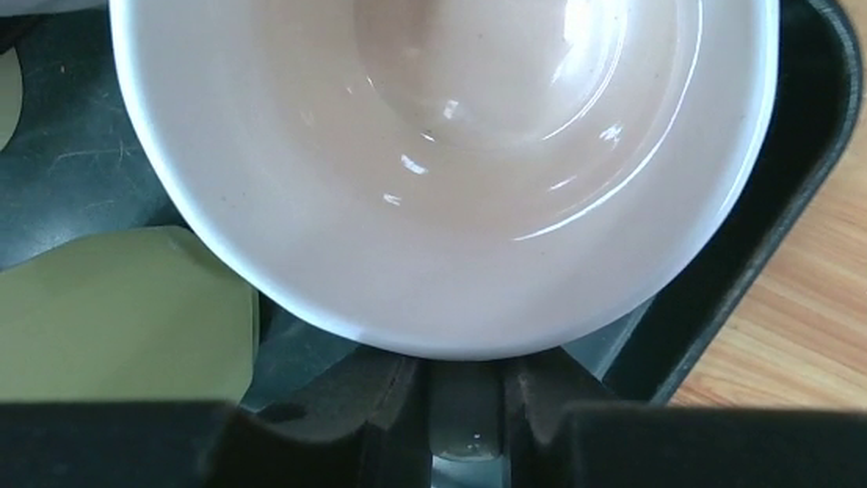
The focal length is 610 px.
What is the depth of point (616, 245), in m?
0.099
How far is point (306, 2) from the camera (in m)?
0.116
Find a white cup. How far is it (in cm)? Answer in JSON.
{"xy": [447, 90], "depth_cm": 14.4}
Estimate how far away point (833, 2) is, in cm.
15.7
